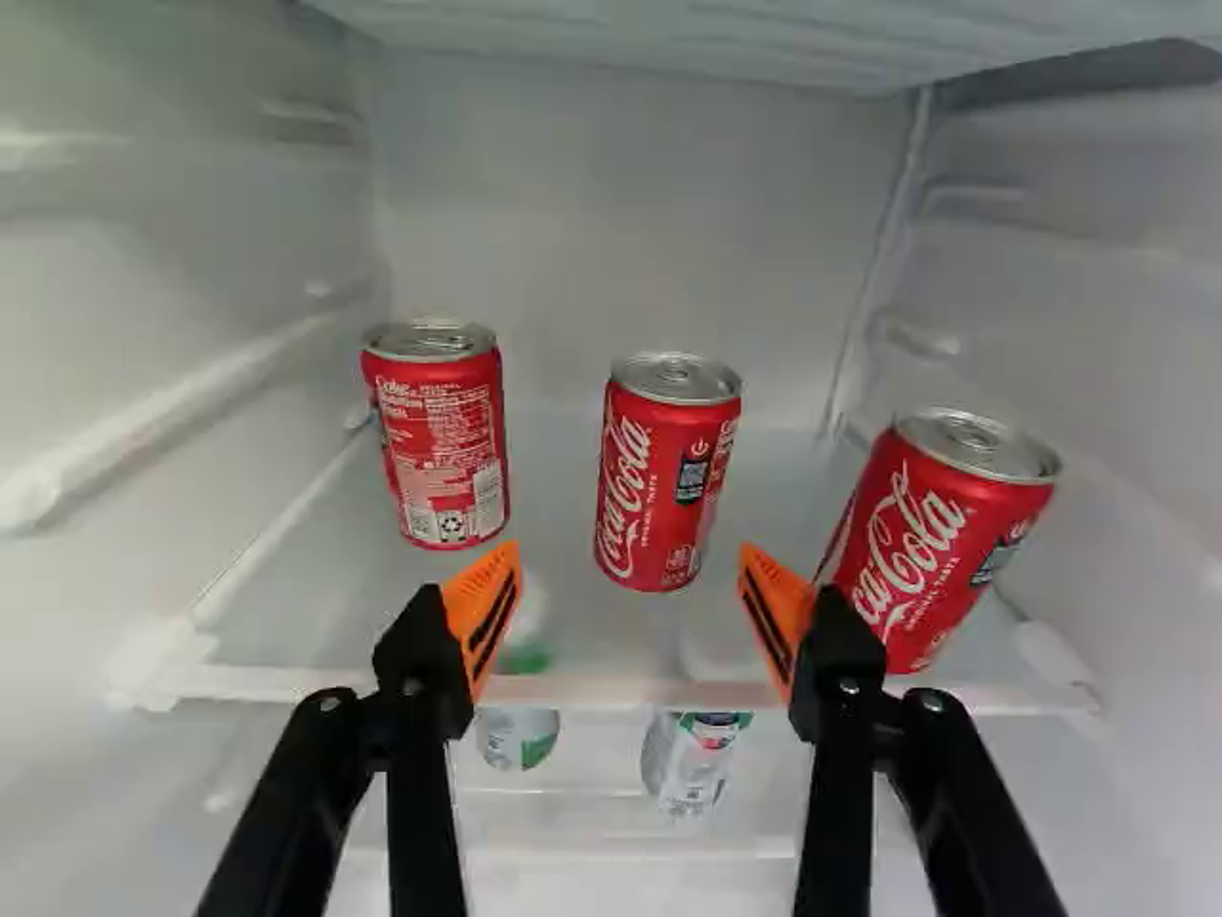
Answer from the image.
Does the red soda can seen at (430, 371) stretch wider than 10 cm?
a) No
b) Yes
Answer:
a
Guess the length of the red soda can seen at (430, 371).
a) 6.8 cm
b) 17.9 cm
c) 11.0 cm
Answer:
c
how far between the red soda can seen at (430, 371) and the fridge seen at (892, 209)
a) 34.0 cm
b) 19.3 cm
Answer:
a
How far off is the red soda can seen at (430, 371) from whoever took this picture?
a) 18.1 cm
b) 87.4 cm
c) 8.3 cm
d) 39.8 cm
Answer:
a
